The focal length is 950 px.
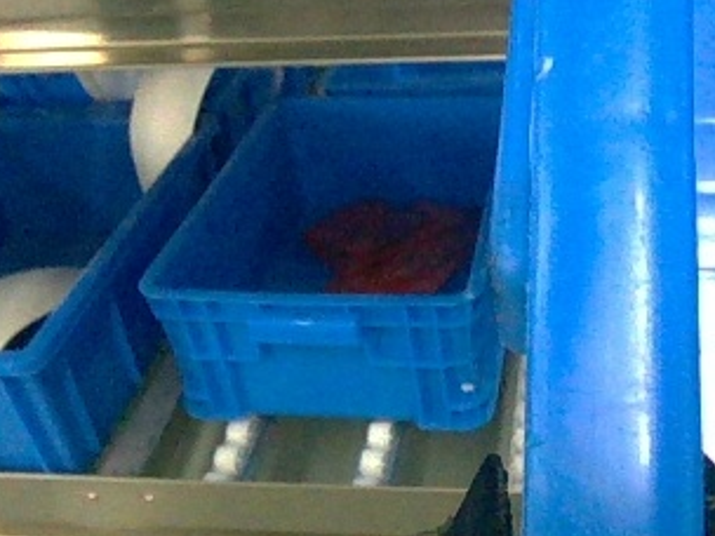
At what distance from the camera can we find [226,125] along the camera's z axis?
1.191m

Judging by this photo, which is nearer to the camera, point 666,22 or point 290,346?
point 666,22

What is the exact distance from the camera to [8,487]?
3.162ft

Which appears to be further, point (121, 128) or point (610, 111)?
point (121, 128)

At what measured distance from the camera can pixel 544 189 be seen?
0.085m

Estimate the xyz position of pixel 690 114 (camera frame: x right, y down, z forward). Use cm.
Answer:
(3.1, -1.5, 8.6)

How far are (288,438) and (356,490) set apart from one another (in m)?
0.144

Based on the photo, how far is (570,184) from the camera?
0.084 m

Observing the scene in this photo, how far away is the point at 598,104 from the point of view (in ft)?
0.282

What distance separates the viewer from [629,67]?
0.087m

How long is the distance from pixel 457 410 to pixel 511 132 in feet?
2.774

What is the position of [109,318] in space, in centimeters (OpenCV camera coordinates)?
(-24.0, 5.0, 97.9)

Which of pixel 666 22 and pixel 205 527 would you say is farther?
pixel 205 527

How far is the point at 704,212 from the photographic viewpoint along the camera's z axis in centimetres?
23.9

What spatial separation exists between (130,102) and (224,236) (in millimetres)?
298

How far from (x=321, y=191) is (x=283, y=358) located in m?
0.390

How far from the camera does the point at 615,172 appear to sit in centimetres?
8.3

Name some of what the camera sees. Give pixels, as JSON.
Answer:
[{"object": "smaller blue box", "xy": [337, 280]}]
